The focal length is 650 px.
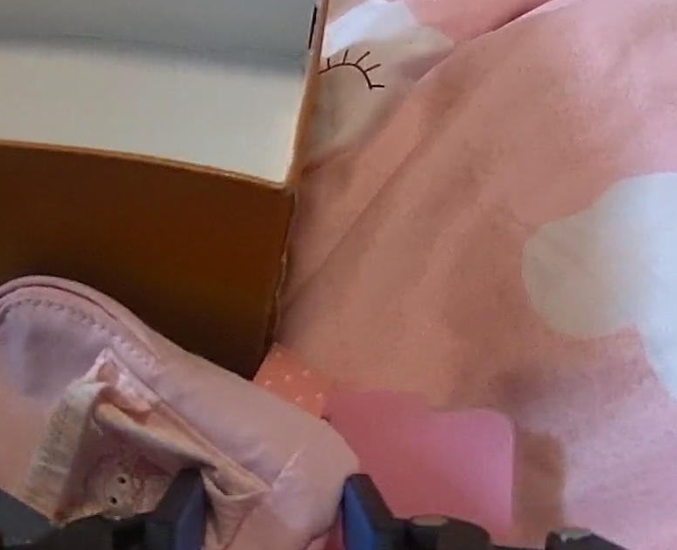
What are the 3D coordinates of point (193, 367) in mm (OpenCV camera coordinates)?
(-36, 23, 161)

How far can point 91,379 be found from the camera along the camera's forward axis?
155 millimetres

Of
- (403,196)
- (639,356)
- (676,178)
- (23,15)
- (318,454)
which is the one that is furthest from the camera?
(23,15)

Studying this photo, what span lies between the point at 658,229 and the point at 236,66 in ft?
0.80

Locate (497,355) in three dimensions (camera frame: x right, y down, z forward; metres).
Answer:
(0.052, 0.025, 0.205)

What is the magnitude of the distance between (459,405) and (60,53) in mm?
296

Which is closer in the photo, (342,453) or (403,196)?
(342,453)

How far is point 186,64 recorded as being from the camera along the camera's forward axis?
0.35m

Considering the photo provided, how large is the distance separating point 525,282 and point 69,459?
153mm

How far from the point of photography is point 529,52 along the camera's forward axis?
10.93 inches

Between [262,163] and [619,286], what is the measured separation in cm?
18.3

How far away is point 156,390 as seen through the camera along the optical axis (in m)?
0.16

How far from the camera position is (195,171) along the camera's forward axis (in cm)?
15.2

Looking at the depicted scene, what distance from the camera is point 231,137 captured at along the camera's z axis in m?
0.32

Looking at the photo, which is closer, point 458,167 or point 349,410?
point 349,410

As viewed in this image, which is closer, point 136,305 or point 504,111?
point 136,305

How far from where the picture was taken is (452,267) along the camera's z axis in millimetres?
241

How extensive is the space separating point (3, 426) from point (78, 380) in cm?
3.4

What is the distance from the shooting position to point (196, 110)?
32.8 centimetres

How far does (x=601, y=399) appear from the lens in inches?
7.04

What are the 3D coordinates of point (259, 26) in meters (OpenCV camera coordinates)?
(-0.042, -0.139, 0.345)

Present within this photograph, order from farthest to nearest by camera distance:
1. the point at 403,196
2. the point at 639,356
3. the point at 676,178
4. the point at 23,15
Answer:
the point at 23,15, the point at 403,196, the point at 676,178, the point at 639,356

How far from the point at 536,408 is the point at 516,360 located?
0.056ft
